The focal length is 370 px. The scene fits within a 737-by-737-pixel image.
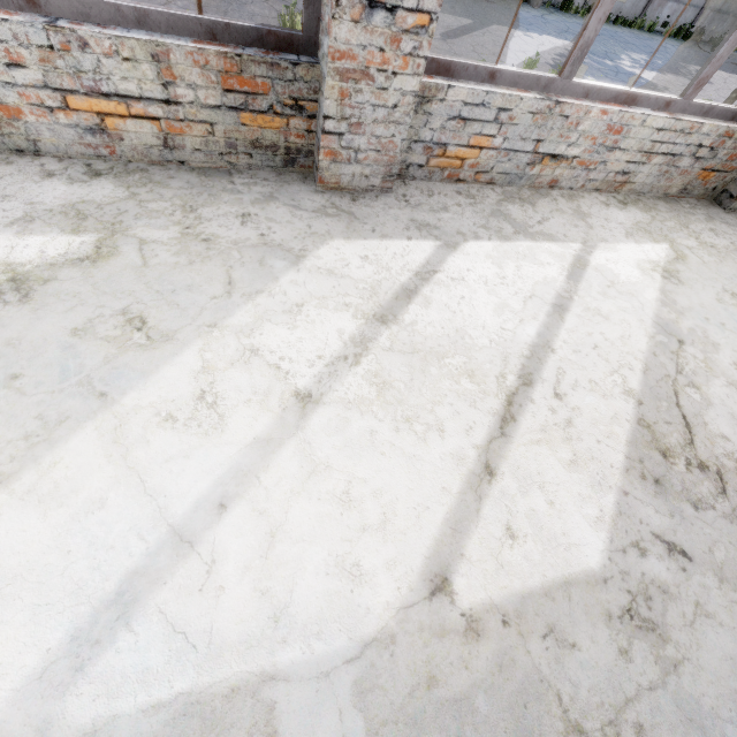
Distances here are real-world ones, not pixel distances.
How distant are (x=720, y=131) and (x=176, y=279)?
4.81 meters

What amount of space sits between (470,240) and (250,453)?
222cm

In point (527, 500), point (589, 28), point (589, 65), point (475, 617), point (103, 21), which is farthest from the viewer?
point (589, 65)

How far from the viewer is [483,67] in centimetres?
261

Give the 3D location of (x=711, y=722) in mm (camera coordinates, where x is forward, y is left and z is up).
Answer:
(1421, -1321, -1365)

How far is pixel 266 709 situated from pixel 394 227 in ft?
8.78

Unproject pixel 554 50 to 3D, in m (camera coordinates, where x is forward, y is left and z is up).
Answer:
(10.81, -5.46, 9.34)

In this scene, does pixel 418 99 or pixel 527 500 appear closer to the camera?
pixel 527 500

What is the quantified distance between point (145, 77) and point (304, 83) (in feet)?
3.04

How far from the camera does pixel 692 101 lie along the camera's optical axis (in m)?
3.20

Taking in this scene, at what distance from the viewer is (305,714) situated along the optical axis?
3.96 feet

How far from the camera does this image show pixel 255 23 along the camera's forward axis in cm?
218

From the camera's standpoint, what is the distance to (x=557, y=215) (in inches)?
129

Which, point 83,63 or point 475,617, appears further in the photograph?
point 83,63

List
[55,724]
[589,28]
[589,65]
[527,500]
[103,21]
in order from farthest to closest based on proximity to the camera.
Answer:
1. [589,65]
2. [589,28]
3. [103,21]
4. [527,500]
5. [55,724]

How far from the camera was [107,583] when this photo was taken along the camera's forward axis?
4.22ft

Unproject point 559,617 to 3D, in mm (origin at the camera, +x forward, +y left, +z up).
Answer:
(1514, -783, -1024)

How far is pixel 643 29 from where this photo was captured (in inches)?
603

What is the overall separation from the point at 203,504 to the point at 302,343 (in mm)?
907

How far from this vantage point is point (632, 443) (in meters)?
2.07

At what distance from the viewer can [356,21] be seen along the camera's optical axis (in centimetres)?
200

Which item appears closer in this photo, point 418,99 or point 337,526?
point 337,526

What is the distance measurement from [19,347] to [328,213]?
1.92 m
